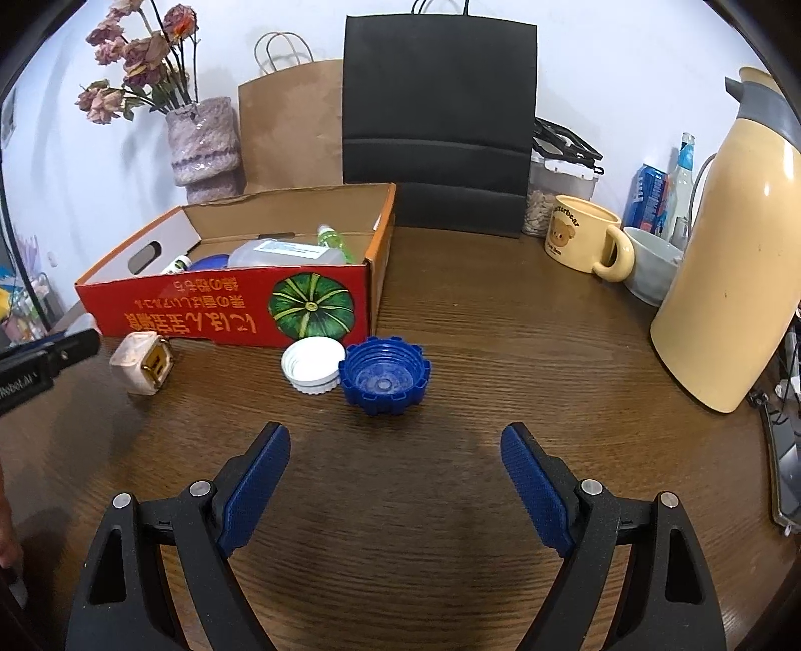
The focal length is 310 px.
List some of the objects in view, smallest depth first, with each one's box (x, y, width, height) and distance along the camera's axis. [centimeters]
- blue plastic cap: [500, 426, 75, 132], 6.8 cm
- blue plastic cap: [339, 337, 92, 79], 17.9 cm
- white plastic cap: [281, 337, 65, 58], 18.5 cm
- red cardboard box: [76, 184, 319, 163], 18.8 cm
- yellow mug: [544, 195, 91, 87], 29.9 cm
- flower vase: [166, 97, 75, 106], 34.5 cm
- brown paper bag: [239, 60, 104, 133], 36.1 cm

